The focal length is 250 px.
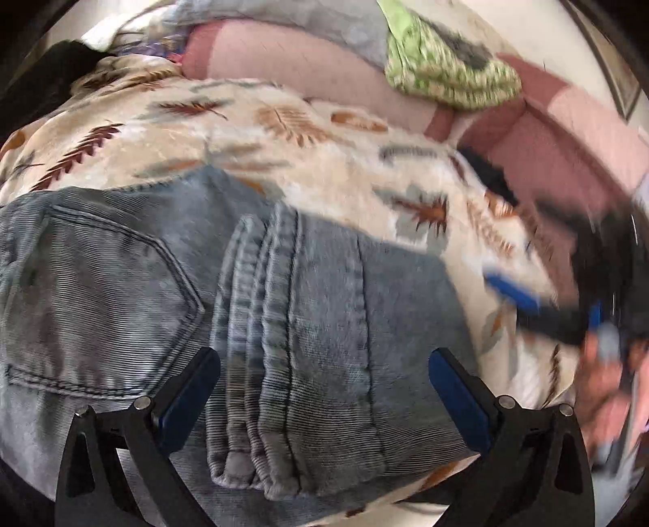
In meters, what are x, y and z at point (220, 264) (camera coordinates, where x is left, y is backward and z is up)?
(0.062, -0.142, 0.009)

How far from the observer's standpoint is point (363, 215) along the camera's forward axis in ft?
0.823

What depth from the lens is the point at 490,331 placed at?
8.53 inches

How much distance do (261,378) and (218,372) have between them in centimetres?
2.2

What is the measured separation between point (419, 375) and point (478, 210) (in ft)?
1.289

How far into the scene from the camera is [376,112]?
544 millimetres

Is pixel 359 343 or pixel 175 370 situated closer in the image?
pixel 175 370

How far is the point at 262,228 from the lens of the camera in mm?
159

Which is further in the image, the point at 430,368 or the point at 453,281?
the point at 453,281

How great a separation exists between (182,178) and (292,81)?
49.2 cm

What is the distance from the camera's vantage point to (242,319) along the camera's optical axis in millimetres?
126

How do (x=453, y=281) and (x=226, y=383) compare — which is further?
(x=453, y=281)

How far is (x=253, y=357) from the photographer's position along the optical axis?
0.116 m

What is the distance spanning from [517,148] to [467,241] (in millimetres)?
602

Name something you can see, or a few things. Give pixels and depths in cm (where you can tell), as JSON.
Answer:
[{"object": "green crocheted cloth", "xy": [446, 68]}, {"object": "grey cloth", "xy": [283, 20]}, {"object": "leaf-print blanket", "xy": [283, 134], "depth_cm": 29.4}, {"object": "dark garment", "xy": [44, 77]}]

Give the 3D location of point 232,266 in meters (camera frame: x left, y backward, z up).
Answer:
(0.054, -0.142, 0.007)

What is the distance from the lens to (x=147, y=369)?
97 millimetres

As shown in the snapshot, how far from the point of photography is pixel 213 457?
84mm
